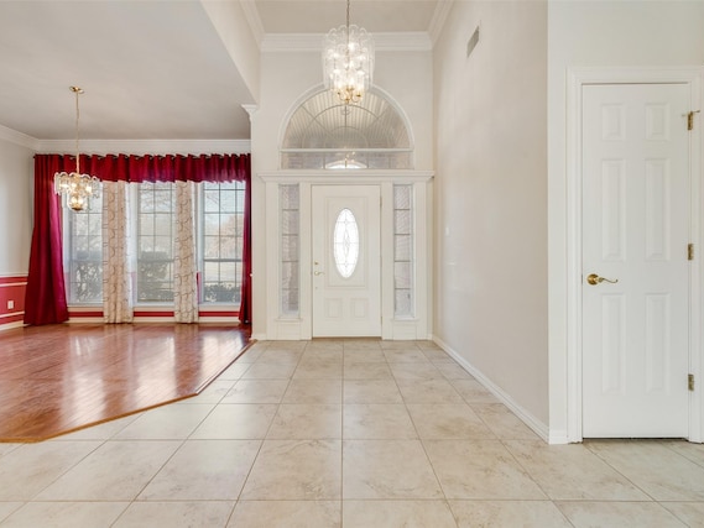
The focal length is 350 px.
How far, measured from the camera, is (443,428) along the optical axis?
2366 mm

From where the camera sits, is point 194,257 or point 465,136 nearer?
point 465,136

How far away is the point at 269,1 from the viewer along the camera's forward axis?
4.11 meters

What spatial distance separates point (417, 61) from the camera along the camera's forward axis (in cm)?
490

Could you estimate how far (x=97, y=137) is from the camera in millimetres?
6112

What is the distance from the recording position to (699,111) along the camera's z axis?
86.1 inches

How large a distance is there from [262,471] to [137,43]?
402 cm

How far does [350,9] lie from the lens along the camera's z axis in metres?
4.24

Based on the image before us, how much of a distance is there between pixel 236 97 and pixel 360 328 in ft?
11.6

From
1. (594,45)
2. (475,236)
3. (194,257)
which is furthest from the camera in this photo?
(194,257)

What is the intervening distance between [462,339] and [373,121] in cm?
323

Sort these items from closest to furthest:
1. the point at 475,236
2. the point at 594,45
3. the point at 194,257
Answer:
the point at 594,45, the point at 475,236, the point at 194,257

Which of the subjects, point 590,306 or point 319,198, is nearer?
point 590,306

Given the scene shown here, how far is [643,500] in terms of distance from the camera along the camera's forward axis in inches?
66.5

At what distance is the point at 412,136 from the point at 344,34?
1928 mm

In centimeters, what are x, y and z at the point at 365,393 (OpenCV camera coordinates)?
(12, 111, 297)

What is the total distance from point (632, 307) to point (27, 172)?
28.4ft

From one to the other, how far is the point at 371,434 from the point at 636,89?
2.75 metres

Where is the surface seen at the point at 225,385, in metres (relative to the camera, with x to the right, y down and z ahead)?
(-1.15, 1.11, 3.16)

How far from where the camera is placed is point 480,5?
321 cm

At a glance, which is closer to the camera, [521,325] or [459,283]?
[521,325]

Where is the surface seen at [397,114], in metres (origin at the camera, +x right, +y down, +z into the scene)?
(0.65, -2.12, 4.96)

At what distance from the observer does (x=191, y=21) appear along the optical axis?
3098 millimetres
